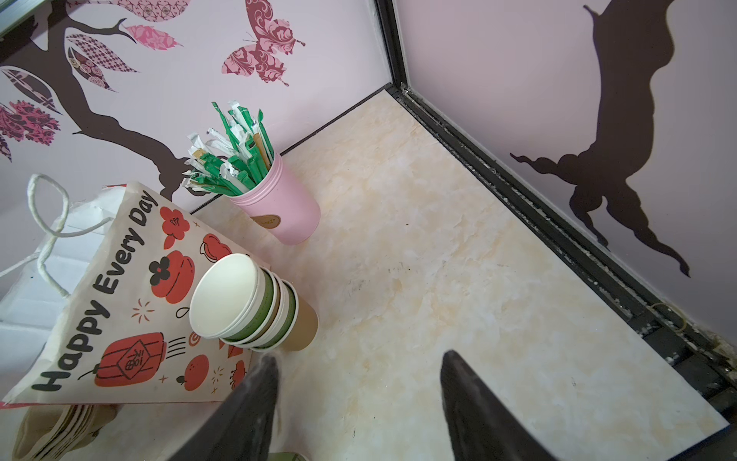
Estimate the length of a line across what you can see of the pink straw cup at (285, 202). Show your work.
Physical size ≈ 9.8 cm
Endpoints: (260, 225), (303, 186)
Apparent size = √((303 − 260)² + (225 − 186)²) = 58 px
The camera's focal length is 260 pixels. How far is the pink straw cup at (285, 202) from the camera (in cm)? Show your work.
Distance = focal length × physical size / apparent size = 260 × 9.8 / 58 = 43.9 cm
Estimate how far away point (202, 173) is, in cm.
38.8
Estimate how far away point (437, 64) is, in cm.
52.3
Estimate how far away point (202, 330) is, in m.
0.271
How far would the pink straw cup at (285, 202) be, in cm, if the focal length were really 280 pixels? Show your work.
Distance = focal length × physical size / apparent size = 280 × 9.8 / 58 = 47.3 cm
